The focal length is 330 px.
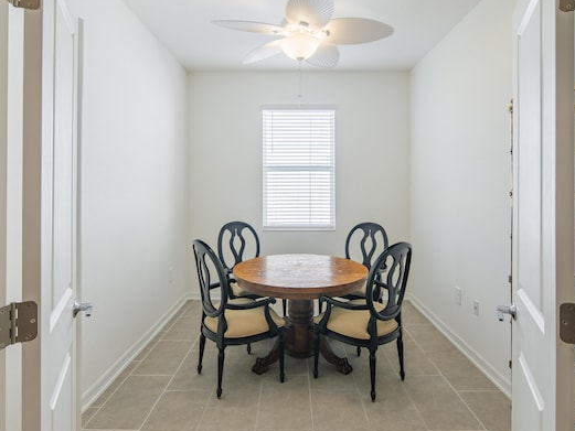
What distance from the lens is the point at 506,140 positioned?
7.16 ft

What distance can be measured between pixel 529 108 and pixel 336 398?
1.86 meters

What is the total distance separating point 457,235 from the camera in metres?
2.86

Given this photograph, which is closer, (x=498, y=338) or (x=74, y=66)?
(x=74, y=66)

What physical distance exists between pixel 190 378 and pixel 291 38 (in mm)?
2339

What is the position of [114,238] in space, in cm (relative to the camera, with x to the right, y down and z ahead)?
(-123, 16, 236)

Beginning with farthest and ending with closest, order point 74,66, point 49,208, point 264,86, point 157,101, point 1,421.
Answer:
point 264,86, point 157,101, point 74,66, point 49,208, point 1,421

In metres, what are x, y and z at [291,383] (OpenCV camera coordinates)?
(0.03, 1.13, 2.24)

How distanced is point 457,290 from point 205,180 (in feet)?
9.56

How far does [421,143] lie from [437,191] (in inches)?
26.5

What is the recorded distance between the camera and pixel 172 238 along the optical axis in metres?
3.55

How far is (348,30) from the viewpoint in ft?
6.52

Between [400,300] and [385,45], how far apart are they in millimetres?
2483

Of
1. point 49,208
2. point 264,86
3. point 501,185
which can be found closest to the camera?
point 49,208

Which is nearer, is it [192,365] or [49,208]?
[49,208]

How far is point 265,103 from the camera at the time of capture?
392cm

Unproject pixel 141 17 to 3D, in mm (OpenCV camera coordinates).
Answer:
(-1194, -1629, 2724)

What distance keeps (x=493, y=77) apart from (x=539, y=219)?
1894mm

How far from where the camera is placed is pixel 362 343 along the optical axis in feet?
6.71

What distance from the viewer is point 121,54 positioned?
246 centimetres

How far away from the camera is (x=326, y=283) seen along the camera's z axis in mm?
2173

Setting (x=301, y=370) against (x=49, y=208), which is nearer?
(x=49, y=208)

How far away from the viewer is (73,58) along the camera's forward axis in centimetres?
117
